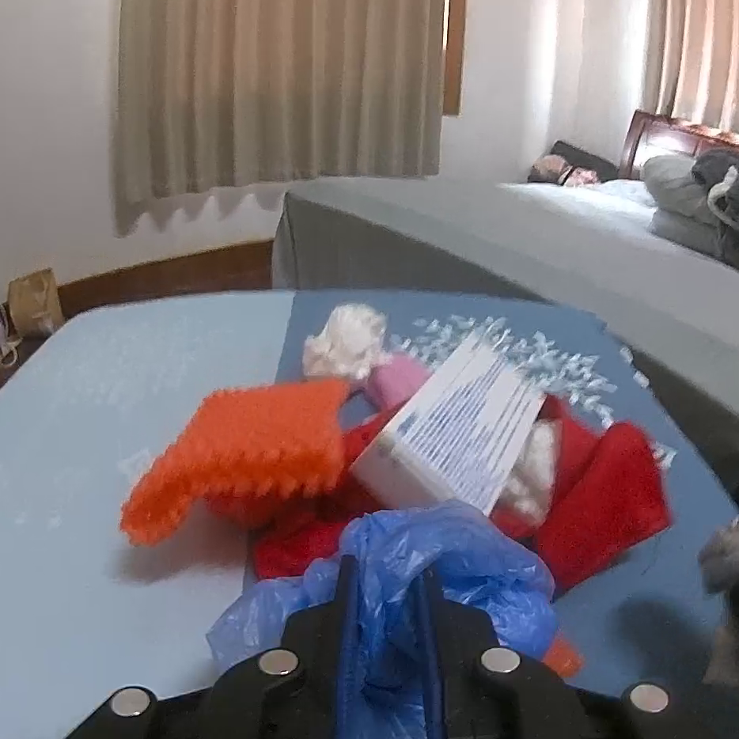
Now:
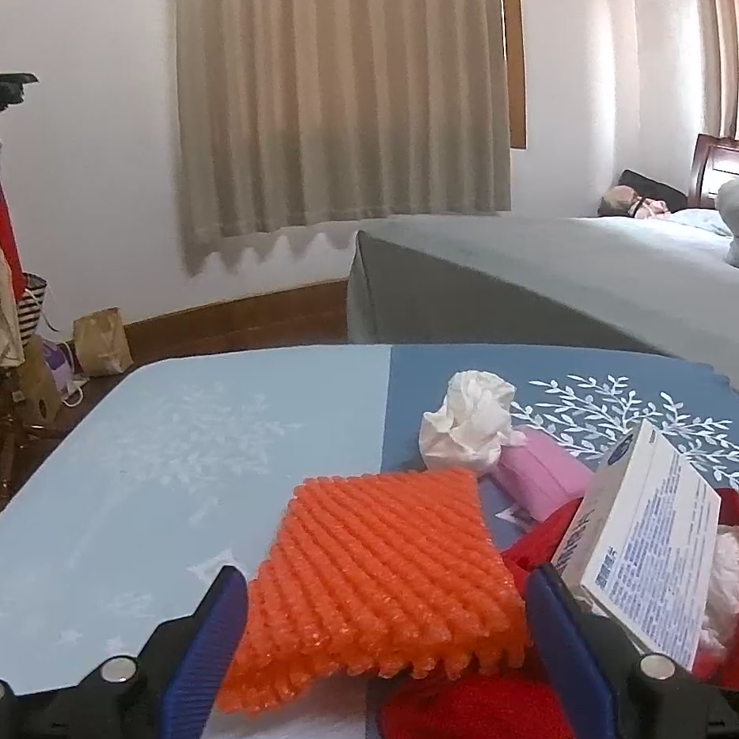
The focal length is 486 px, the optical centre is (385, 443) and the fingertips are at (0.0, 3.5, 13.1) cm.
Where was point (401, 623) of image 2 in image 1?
[249, 453]
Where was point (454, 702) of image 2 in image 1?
[308, 539]
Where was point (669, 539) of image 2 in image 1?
[477, 416]
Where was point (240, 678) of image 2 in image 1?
[143, 506]
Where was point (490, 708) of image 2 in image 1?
[331, 538]
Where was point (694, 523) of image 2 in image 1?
[508, 410]
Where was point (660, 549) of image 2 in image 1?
[466, 421]
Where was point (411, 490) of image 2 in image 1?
[288, 393]
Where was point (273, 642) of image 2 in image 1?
[166, 472]
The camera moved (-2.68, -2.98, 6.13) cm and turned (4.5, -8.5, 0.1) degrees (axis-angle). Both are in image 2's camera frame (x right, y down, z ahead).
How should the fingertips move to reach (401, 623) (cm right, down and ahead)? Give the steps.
Same point in image 1: (249, 453)
Lens distortion: small
Without the rotation = (249, 453) rotated by (-4.5, 8.5, -0.1) degrees = (324, 491)
Disparity in y = 491 - 623 = -132 px
Pixels from centre = 491 - 443 = 48 px
Depth = (focal length · move down - pixels from centre · move ahead) / disparity = (486 · (-2.98) - 48 · 6.13) / (-132) = (-1448.28 - 294.24) / (-132) = -1742.52 / (-132) = 13.2 cm
Right of the camera ≈ 0.5 cm
Down from the camera ≈ 5.1 cm
From the fingertips = (right, down, depth) - fingertips = (0.5, 5.1, 13.2) - (0.0, 3.5, 13.1) = (0.5, 1.6, 0.1) cm
Between the fingers? maybe
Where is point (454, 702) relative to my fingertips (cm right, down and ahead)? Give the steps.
Same point in image 1: (308, 539)
Lens distortion: too large to triangulate
Depth by eye ≈ 14.9 cm
Right of the camera ≈ 2.4 cm
Down from the camera ≈ 8.9 cm
From the fingertips = (right, down, depth) - fingertips = (2.4, 8.9, 14.9) - (0.0, 3.5, 13.1) = (2.4, 5.4, 1.8) cm
Between the fingers? no
